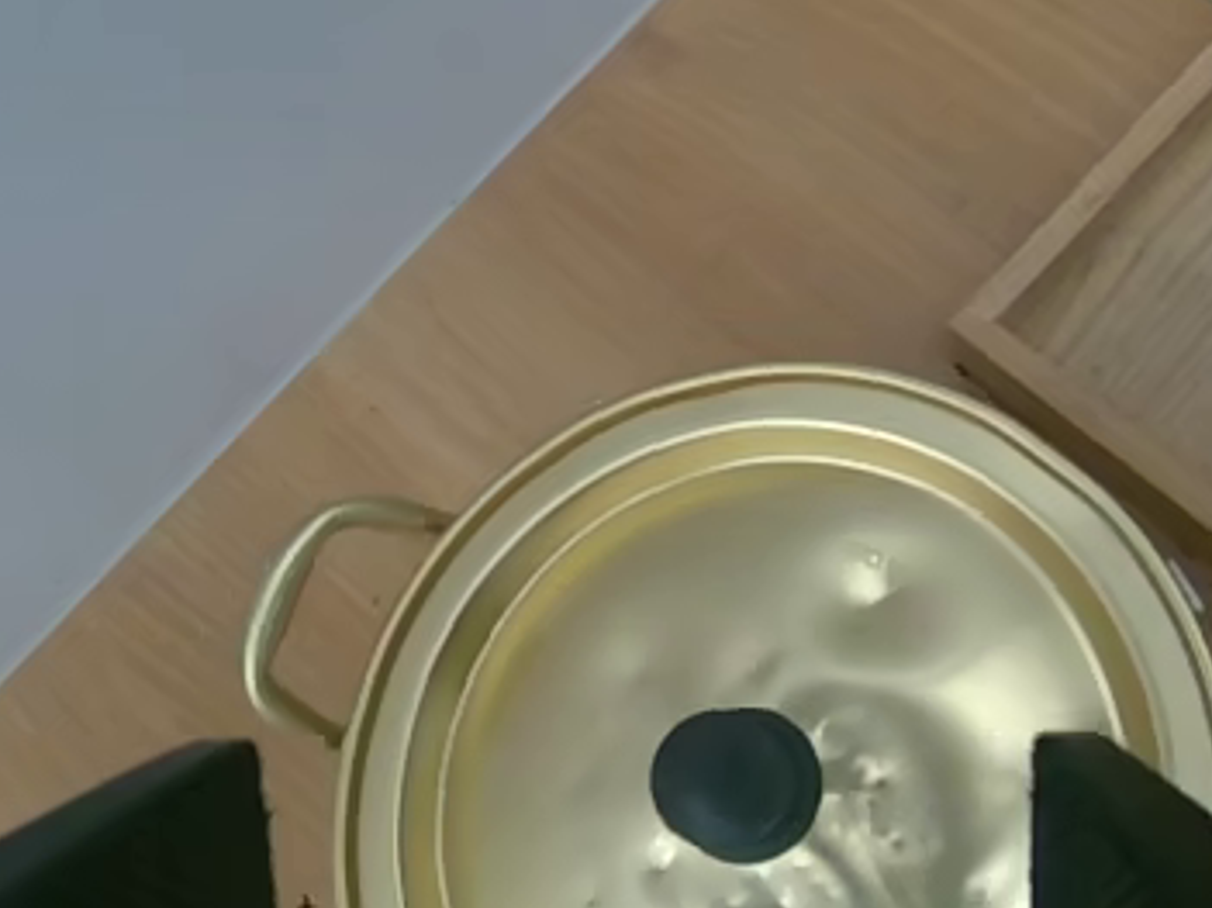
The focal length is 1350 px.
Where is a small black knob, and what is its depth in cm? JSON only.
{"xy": [740, 768], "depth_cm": 22.4}
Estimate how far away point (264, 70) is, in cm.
31.7
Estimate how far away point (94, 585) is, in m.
0.385
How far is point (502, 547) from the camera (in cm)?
27.9
